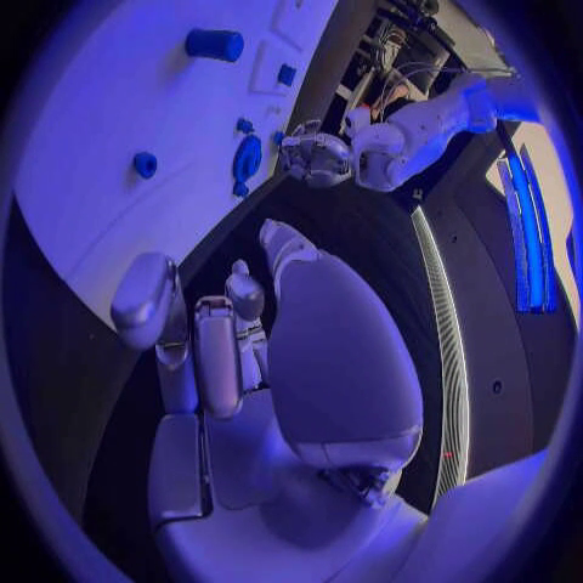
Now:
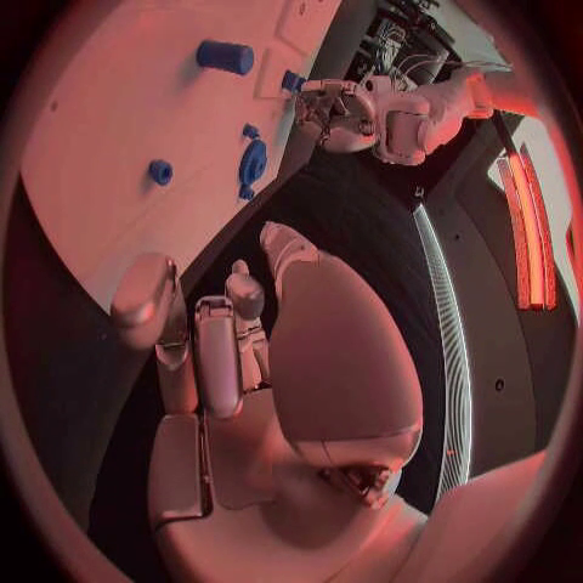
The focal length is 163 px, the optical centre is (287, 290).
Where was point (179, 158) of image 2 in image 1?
[167, 152]
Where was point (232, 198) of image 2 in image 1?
[225, 195]
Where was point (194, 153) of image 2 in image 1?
[183, 146]
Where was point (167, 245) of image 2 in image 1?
[154, 243]
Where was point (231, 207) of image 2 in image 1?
[224, 204]
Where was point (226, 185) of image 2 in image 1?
[218, 181]
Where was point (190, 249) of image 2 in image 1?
[180, 248]
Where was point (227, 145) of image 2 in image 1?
[219, 139]
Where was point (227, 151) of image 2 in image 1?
[219, 145]
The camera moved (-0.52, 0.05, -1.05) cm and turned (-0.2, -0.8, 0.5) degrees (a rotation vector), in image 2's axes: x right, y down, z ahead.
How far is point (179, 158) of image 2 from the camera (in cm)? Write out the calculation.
Match in image 1: (167, 152)
Lens distortion: too large to triangulate
Depth by eye ≈ 10.1 cm
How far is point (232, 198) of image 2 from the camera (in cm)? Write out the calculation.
Match in image 1: (225, 195)
Lens distortion: too large to triangulate
Depth by eye ≈ 23.4 cm
